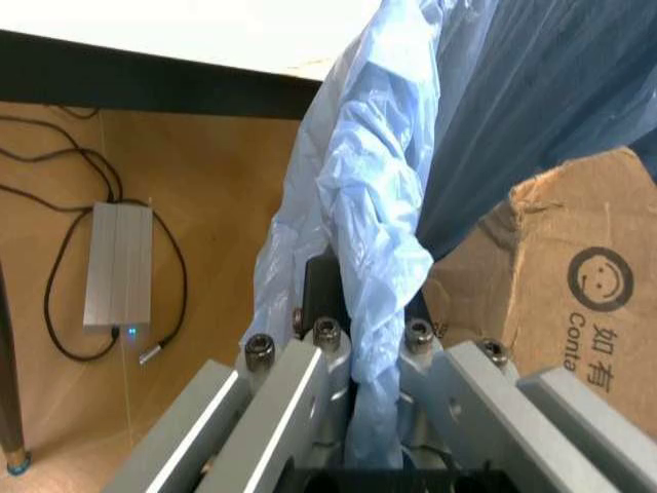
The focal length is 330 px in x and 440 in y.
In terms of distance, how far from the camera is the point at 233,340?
90.4 cm

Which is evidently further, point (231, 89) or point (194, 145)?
point (194, 145)

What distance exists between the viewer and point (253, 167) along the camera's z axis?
115.7 cm

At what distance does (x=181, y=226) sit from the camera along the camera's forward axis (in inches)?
37.76

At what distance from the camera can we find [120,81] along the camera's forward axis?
0.189 metres

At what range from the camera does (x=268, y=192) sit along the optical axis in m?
1.149

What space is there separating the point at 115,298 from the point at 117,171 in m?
0.308

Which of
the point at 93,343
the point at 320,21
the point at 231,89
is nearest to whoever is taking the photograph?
the point at 231,89

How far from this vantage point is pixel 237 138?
1175 millimetres

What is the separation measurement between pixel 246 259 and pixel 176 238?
0.202 meters

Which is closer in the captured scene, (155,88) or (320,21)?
(155,88)

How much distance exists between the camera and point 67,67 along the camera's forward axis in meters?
0.170

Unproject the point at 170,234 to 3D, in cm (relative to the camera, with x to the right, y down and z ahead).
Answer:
(-43.7, -3.4, 93.6)

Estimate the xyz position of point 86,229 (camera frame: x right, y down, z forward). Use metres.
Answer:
(-0.606, -0.040, 0.838)

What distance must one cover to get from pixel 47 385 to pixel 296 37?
796mm

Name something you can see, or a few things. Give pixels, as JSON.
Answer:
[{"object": "crinkly light-blue bag", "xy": [380, 258]}]

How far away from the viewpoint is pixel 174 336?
842 millimetres

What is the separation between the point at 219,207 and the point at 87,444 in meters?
0.555
